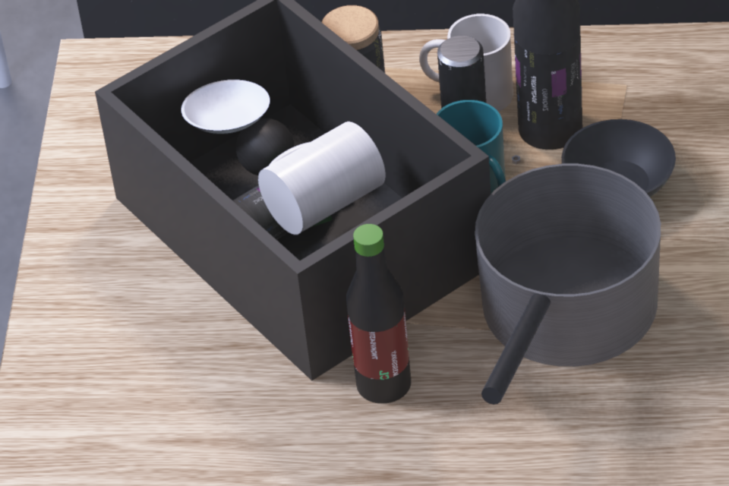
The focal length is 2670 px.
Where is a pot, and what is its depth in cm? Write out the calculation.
Location: (566, 254)
Opposite edges: (564, 164), (573, 366)
Span in the image = sqrt((573 - 564)**2 + (366 - 164)**2) = 202 px
Real span ~ 22.9 cm
Depth = focal length * real span / span in the image = 2670 * 22.9 / 202 = 302.7 cm
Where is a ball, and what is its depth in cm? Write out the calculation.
Location: (263, 144)
Opposite edges: (239, 161), (284, 125)
Span in the image = sqrt((284 - 239)**2 + (161 - 125)**2) = 58 px
Real span ~ 6.5 cm
Depth = focal length * real span / span in the image = 2670 * 6.5 / 58 = 299.2 cm
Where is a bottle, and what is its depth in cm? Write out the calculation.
Location: (377, 323)
Opposite edges: (348, 317), (404, 310)
Span in the image = sqrt((404 - 348)**2 + (317 - 310)**2) = 56 px
Real span ~ 5.9 cm
Depth = focal length * real span / span in the image = 2670 * 5.9 / 56 = 281.3 cm
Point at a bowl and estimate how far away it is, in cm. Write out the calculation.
Location: (624, 151)
Opposite edges: (576, 132), (673, 170)
Span in the image = sqrt((673 - 576)**2 + (170 - 132)**2) = 104 px
Real span ~ 12.2 cm
Depth = focal length * real span / span in the image = 2670 * 12.2 / 104 = 313.2 cm
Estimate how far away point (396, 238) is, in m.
2.860
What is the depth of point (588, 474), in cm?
278.8
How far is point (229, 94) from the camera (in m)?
3.080
